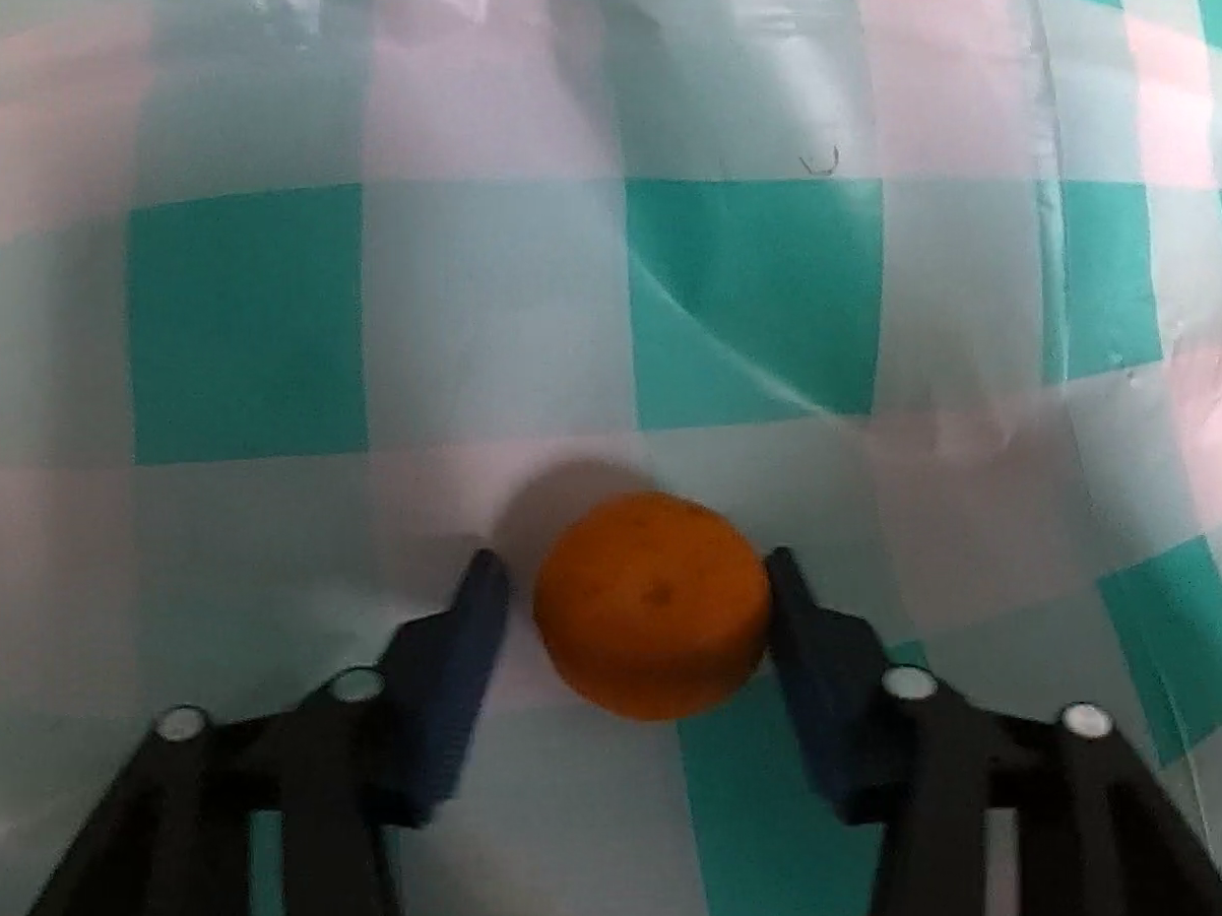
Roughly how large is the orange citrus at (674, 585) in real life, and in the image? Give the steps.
True size ≈ 4.0 cm
Opposite edges: (572, 688), (733, 527)
Apparent size = √((733 - 572)² + (688 - 527)²) = 228 px
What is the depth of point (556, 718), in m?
0.11
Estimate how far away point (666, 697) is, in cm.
9.6
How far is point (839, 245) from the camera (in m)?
0.12
